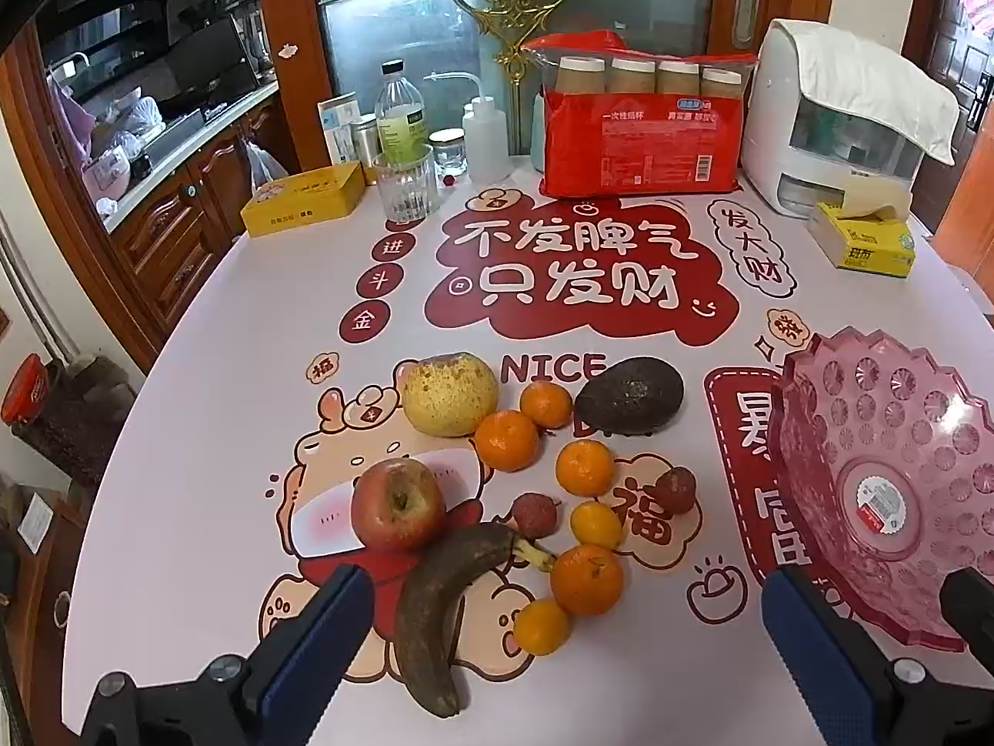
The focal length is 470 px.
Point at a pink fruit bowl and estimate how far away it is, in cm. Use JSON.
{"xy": [906, 485], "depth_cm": 33.6}
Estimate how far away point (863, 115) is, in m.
0.396
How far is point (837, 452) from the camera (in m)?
0.351
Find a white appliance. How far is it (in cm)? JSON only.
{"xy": [842, 117], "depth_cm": 43.2}
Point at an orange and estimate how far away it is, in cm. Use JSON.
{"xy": [586, 579], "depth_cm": 26.8}
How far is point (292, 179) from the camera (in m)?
0.565
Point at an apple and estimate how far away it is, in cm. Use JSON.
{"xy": [398, 510], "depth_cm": 27.7}
